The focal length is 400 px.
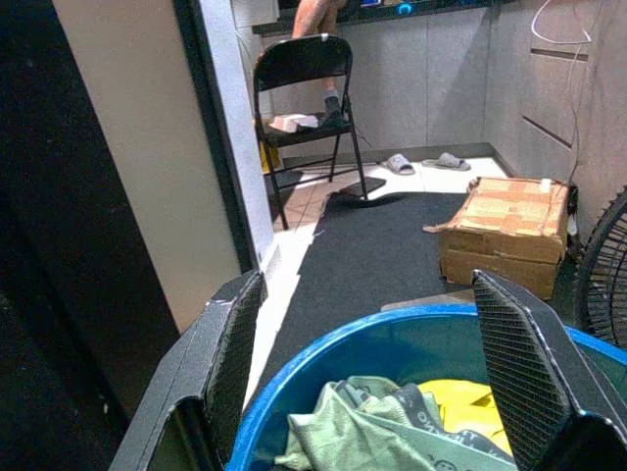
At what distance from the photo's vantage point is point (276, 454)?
0.262 m

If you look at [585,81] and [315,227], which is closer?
[585,81]

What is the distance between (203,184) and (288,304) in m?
0.424

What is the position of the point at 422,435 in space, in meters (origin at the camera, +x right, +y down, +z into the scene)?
(0.069, 0.131, 0.262)

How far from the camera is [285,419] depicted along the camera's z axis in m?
0.275

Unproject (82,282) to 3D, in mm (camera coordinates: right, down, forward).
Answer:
(-160, 32, 272)

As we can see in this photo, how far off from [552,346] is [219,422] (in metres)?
0.064

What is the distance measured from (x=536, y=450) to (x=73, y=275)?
27.8 cm

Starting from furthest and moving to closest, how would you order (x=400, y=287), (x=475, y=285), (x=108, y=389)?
(x=400, y=287), (x=108, y=389), (x=475, y=285)

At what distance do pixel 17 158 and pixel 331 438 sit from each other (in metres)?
0.252

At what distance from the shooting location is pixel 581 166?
3.734 ft

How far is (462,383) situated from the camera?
0.339 meters

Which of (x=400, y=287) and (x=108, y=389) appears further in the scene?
(x=400, y=287)

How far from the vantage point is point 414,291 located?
1158mm

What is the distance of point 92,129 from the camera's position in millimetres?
288

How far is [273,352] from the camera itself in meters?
1.009

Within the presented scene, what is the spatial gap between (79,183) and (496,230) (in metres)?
0.990

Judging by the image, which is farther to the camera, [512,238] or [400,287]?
[400,287]

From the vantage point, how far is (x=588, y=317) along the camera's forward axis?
421 millimetres

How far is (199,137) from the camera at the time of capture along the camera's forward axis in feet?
3.181

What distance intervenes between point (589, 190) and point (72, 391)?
4.135ft

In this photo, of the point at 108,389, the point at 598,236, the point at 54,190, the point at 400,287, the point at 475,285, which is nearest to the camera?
the point at 475,285

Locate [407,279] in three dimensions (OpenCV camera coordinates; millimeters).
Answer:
(272, 134, 1216)
